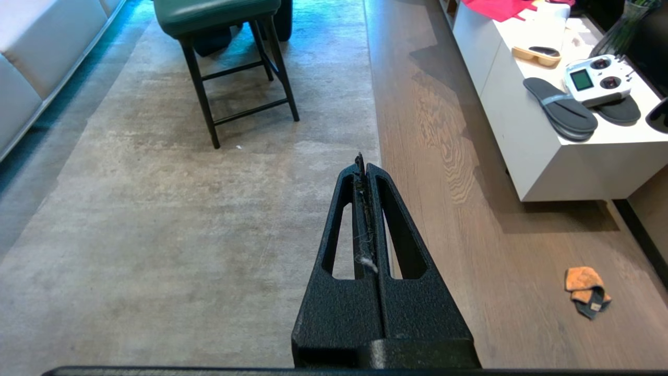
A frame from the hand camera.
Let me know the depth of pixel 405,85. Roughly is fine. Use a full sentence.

Seen from the camera, pixel 405,85 lies at a depth of 1.8 metres.

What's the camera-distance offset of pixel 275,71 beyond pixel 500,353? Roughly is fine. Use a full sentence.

Pixel 275,71 sits deeper in the scene than pixel 500,353, by 0.6 metres.

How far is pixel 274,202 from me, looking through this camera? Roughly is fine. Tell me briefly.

The distance from the camera to pixel 274,202 is 1.4 metres.

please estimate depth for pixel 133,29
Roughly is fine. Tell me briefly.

The z-distance from the camera to pixel 133,29 is 2.3 metres.

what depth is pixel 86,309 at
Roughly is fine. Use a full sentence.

The distance from the camera to pixel 86,309 comes out to 1.2 metres.

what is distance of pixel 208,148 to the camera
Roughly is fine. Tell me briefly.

The range from the camera to pixel 208,148 is 1.6 metres.

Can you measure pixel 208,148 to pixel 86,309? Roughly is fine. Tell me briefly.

The 3D distance between pixel 208,148 and pixel 86,309 comes to 0.8 metres.

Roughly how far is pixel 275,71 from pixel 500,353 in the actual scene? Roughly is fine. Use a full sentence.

In the real scene, pixel 275,71 and pixel 500,353 are separated by 1.5 metres, point to point.

